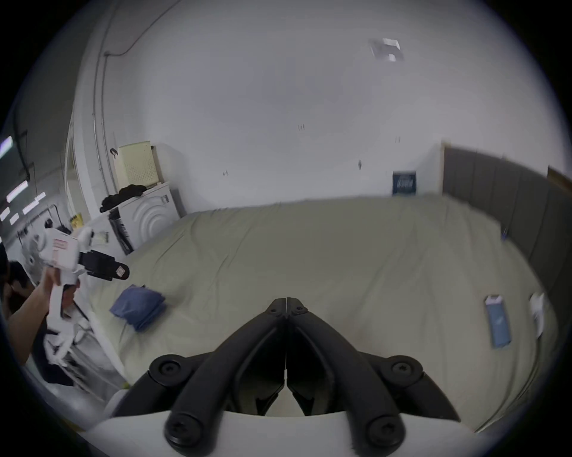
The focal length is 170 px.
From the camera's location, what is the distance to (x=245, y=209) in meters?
1.129

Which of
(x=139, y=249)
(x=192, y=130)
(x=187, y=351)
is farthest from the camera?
(x=192, y=130)

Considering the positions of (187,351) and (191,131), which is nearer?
(187,351)

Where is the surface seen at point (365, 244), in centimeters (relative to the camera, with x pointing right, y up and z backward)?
(25.7, -5.1, -51.2)

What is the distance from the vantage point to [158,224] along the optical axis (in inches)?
46.63

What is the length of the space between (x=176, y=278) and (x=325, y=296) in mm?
520

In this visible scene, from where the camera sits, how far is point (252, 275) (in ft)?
1.596

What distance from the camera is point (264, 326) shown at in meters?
0.076

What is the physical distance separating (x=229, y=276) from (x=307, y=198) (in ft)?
2.710

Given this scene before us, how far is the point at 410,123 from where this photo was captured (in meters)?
0.732

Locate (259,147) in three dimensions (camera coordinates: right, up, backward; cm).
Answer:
(-18.9, 56.7, -108.4)

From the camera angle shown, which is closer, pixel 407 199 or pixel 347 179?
pixel 407 199

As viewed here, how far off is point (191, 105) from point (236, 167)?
73.0 cm

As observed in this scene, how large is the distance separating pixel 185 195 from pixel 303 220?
130.5 centimetres

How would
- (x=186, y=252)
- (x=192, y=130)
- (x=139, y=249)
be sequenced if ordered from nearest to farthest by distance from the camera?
(x=186, y=252), (x=139, y=249), (x=192, y=130)

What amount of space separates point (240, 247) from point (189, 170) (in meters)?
1.129

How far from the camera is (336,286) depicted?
1.284 ft

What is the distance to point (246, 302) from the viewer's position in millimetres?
396

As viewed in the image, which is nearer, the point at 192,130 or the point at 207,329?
the point at 207,329

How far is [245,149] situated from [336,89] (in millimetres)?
746

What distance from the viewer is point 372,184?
3.284 ft

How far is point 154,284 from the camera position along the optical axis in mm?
500

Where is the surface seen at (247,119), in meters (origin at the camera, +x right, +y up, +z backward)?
(-0.270, 0.764, -1.001)
